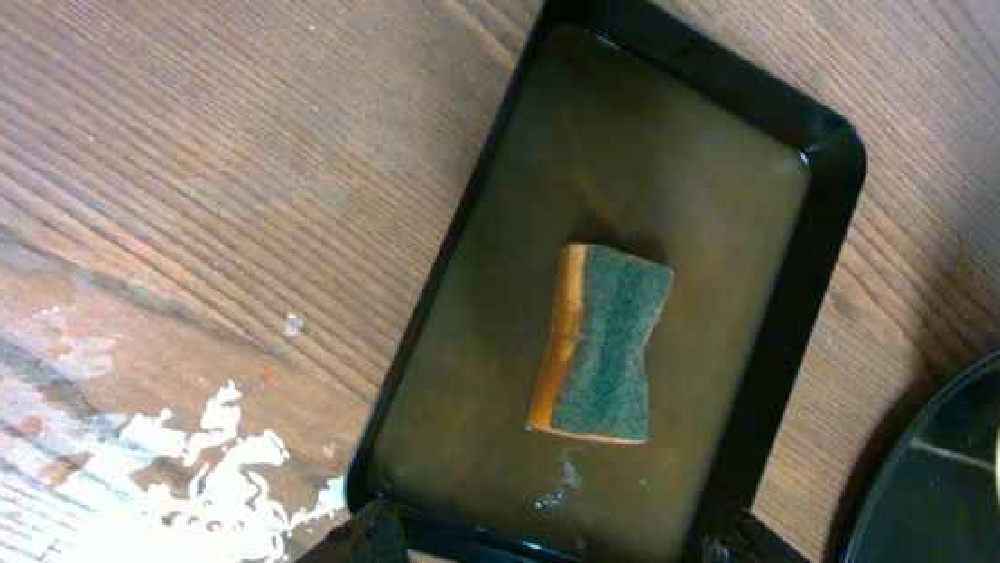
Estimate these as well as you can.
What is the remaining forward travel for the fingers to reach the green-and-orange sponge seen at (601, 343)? 6.9 in
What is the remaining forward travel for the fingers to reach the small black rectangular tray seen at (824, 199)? 9.8 in
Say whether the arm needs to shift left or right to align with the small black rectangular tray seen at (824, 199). Right
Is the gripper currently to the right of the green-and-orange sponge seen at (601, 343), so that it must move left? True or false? False
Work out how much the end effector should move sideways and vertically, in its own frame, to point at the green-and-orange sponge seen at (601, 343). Right: 0.8 in, down: 2.2 in
